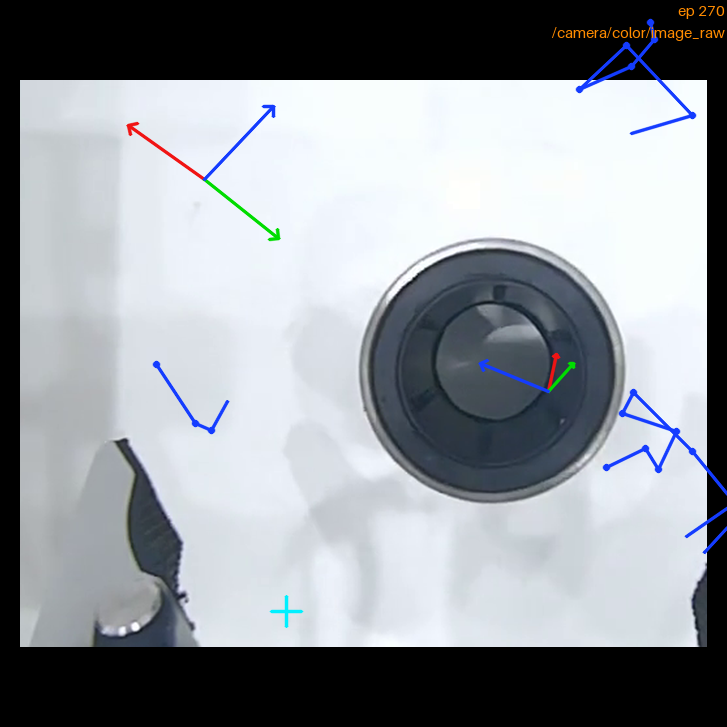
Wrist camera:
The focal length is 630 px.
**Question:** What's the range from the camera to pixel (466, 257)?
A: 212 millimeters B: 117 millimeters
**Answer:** B: 117 millimeters

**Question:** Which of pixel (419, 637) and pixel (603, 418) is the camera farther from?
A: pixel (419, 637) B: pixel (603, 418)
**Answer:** A: pixel (419, 637)

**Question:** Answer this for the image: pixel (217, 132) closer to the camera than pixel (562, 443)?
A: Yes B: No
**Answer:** B: No

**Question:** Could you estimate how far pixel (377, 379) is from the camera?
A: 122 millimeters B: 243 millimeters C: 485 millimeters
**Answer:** A: 122 millimeters

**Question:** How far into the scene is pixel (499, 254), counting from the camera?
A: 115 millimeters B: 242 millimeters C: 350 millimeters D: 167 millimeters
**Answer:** A: 115 millimeters

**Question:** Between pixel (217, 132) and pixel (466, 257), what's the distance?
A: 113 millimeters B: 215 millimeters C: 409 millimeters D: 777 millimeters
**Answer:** A: 113 millimeters

